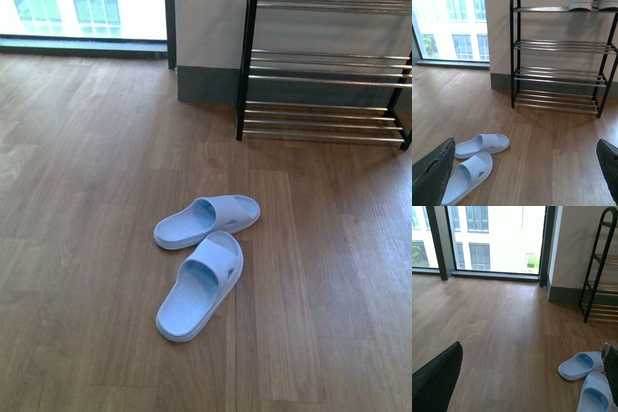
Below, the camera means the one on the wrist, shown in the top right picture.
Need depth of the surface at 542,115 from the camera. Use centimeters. 98.6 centimeters
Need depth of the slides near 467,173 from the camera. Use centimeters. 60.7 centimeters
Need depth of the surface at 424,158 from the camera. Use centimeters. 7.7 centimeters
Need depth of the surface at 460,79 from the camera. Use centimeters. 143.3 centimeters
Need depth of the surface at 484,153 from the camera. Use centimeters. 68.5 centimeters
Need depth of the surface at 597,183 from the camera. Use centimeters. 62.7 centimeters
